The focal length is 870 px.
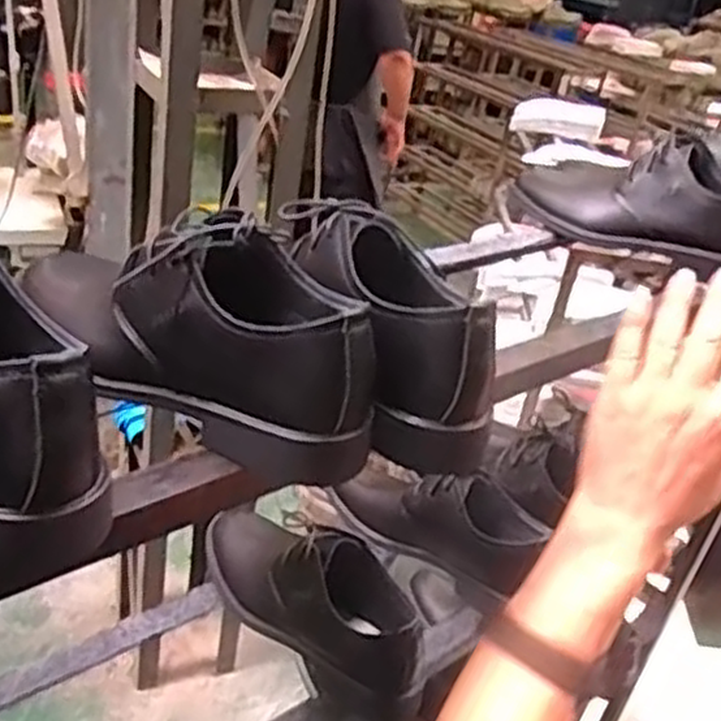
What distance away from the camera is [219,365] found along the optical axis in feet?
1.517

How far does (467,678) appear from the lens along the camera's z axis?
0.559m

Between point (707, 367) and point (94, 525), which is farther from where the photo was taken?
point (707, 367)

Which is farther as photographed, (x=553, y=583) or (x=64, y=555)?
(x=553, y=583)

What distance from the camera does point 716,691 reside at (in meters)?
1.987

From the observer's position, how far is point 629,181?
0.901 metres

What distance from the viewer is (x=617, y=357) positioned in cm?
59.2

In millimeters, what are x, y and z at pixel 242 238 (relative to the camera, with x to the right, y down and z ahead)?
(-62, -63, 458)

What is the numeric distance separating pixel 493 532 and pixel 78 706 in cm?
147.0

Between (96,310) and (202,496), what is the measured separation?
135 millimetres

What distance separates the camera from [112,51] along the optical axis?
6.692 feet

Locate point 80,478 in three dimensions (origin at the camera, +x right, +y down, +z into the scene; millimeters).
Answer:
(-123, 52, 372)

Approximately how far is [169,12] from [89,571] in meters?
1.442

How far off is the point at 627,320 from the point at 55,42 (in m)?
2.291

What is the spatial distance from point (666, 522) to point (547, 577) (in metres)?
0.081

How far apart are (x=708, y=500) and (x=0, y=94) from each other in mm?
2627

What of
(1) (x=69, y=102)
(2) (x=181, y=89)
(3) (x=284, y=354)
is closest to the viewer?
(3) (x=284, y=354)

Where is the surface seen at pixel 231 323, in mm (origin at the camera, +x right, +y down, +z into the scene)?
(-68, -19, 453)

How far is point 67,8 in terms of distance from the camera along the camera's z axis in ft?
7.536

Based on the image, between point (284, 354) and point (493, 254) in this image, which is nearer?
point (284, 354)

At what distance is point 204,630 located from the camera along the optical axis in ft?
6.762

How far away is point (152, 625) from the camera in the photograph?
29.07 inches

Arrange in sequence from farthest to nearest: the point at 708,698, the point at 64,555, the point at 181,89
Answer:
1. the point at 708,698
2. the point at 181,89
3. the point at 64,555
